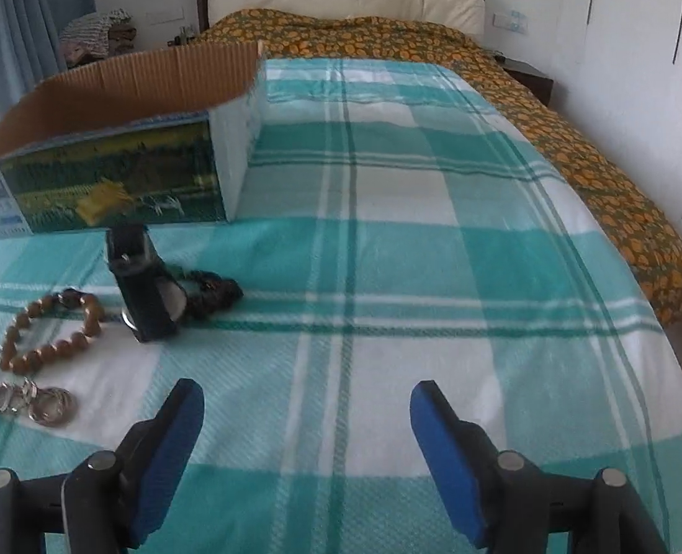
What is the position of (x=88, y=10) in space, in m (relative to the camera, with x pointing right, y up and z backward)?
(-1.627, 1.815, -1.659)

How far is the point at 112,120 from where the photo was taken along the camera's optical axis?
1.195 ft

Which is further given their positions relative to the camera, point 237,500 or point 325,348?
point 325,348

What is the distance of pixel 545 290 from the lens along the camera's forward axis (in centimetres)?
22.3

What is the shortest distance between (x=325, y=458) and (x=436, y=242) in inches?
6.26

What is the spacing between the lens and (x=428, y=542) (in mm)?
123

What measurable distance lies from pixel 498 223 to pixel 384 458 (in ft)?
0.642

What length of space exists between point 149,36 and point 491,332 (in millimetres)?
2704

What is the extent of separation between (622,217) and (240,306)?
1.020 m

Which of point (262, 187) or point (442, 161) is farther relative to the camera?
point (442, 161)

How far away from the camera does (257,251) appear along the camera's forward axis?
9.39 inches

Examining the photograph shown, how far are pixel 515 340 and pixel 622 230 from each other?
2.790ft

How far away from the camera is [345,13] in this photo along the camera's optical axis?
1.780 m

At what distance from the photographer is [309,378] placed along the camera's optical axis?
17.7cm

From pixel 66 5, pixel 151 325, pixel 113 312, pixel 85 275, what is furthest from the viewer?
pixel 66 5

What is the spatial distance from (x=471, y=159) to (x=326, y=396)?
0.272m

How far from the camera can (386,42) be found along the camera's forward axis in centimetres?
171.9

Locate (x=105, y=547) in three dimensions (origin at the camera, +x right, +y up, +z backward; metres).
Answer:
(-0.039, -0.047, -0.044)

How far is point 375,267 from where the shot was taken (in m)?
0.233

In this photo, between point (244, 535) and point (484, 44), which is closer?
point (244, 535)

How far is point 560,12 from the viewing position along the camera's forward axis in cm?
181.0

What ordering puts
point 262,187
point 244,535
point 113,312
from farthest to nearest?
1. point 262,187
2. point 113,312
3. point 244,535

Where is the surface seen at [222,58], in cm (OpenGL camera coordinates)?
(-11.7, 22.8, -33.4)
